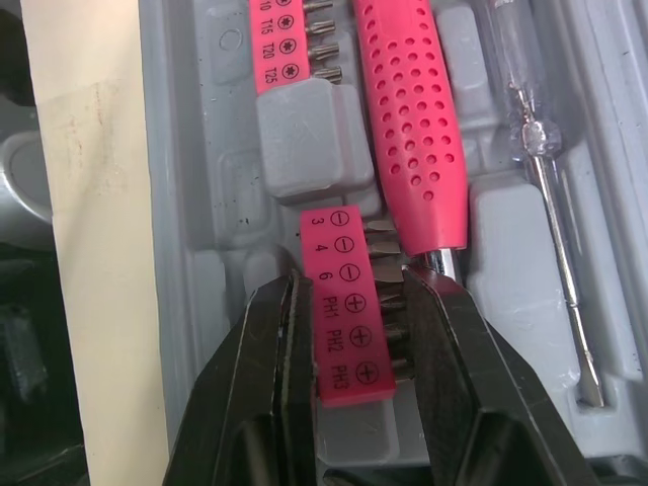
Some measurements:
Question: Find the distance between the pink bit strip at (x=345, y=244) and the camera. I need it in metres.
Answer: 0.095 m.

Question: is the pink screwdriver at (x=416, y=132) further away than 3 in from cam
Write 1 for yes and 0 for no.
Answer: 1

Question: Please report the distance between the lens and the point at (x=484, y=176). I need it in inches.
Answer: 4.0 in.

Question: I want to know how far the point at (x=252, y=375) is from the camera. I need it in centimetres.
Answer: 6.3 cm.

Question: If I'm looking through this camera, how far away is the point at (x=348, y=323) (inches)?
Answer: 3.6 in.

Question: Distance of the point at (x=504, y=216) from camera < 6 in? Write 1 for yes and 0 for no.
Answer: 1

